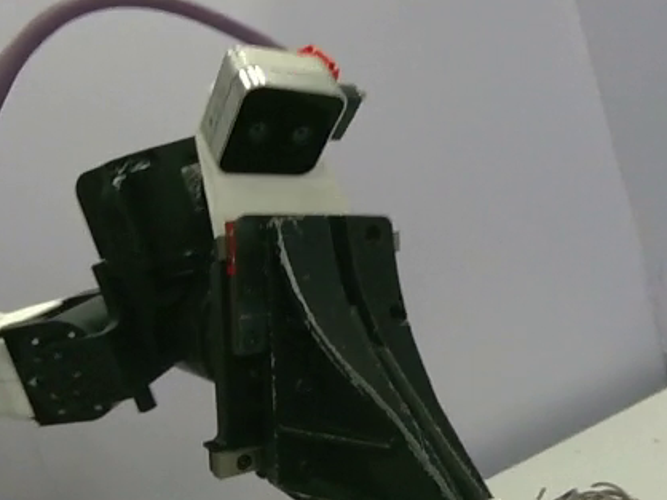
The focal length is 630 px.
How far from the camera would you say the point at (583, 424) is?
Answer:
871 mm.
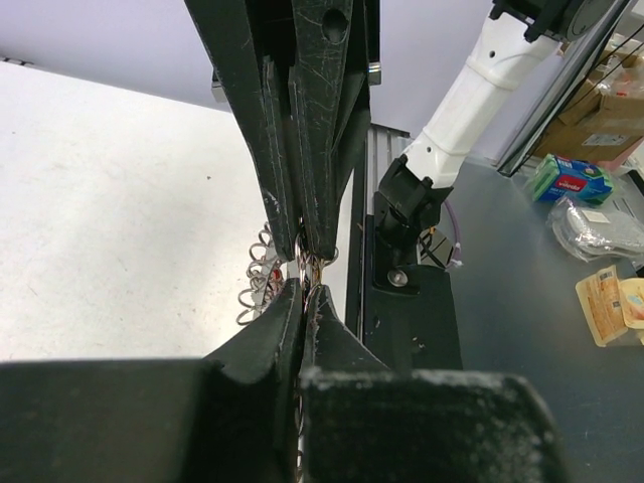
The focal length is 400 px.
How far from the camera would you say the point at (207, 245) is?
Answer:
557 mm.
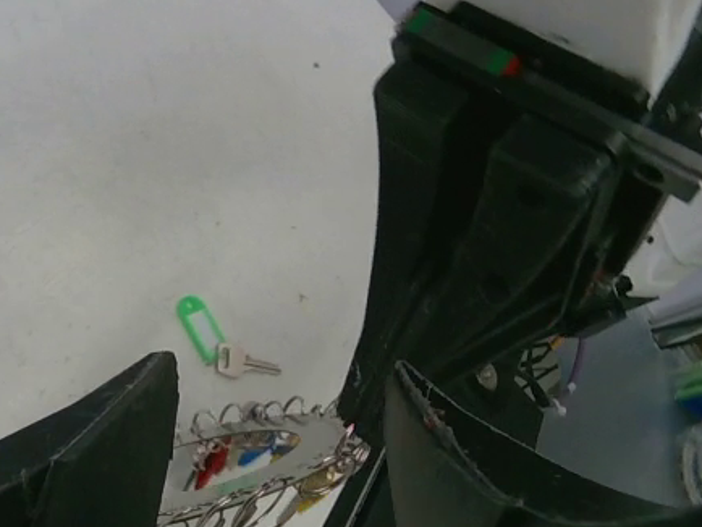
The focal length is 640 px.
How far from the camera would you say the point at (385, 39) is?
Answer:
746 mm.
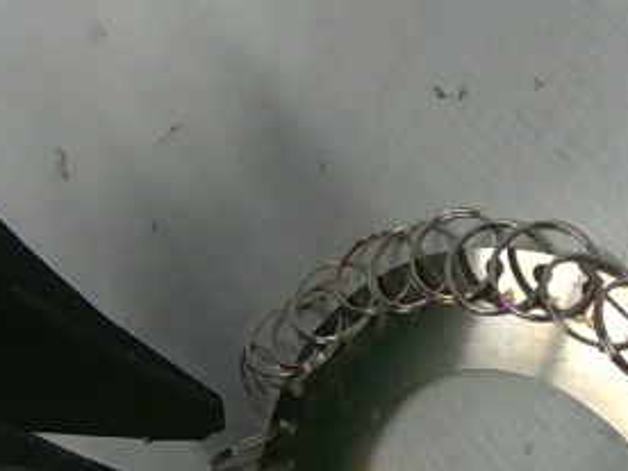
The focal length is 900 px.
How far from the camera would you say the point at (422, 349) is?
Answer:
209 mm.
